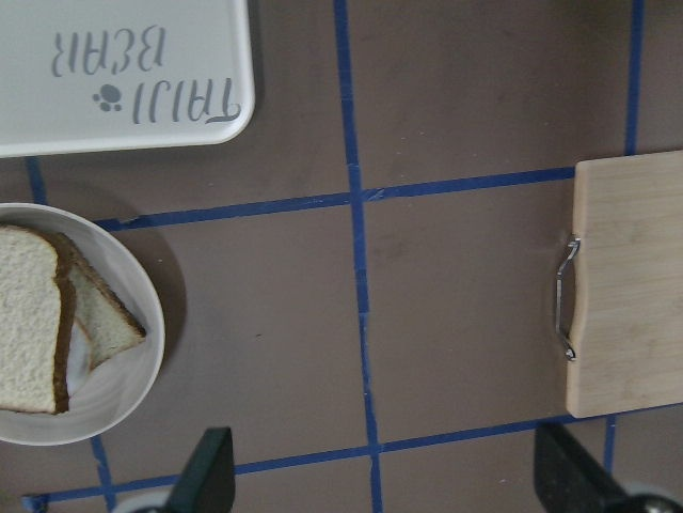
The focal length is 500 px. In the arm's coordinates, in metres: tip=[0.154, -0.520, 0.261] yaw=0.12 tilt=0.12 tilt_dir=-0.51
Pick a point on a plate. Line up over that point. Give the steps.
Plate: pixel (120, 384)
Where the gripper would land: (326, 269)
Offset right in the image: about -0.176 m
Offset up in the image: about -0.091 m
Image right, in the arm's axes = (cos(yaw), sin(yaw)) = (cos(0.12), sin(0.12)) = (0.993, 0.120)
Image up, in the arm's axes = (-sin(yaw), cos(yaw)) = (-0.120, 0.993)
Move = offset right * image right + offset up * image up = -0.176 * (0.993, 0.120) + (-0.091) * (-0.120, 0.993) = (-0.164, -0.111) m
Target = tip + move = (0.154, -0.520) + (-0.164, -0.111) = (-0.010, -0.631) m
Length of the move = sqrt((-0.164)^2 + (-0.111)^2) = 0.198 m
Lined up before the move (within 0.02 m)? 0.198 >= 0.02, so no
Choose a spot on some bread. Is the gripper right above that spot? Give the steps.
Bread: pixel (36, 289)
Where the gripper would land: (326, 269)
Offset right in the image: about -0.214 m
Offset up in the image: about 0.003 m
Image right, in the arm's axes = (cos(yaw), sin(yaw)) = (cos(0.12), sin(0.12)) = (0.993, 0.120)
Image up, in the arm's axes = (-sin(yaw), cos(yaw)) = (-0.120, 0.993)
Move = offset right * image right + offset up * image up = -0.214 * (0.993, 0.120) + 0.003 * (-0.120, 0.993) = (-0.213, -0.023) m
Target = tip + move = (0.154, -0.520) + (-0.213, -0.023) = (-0.059, -0.543) m
Length of the move = sqrt((-0.213)^2 + (-0.023)^2) = 0.214 m
Lined up (within 0.02 m)? 0.214 >= 0.02, so no
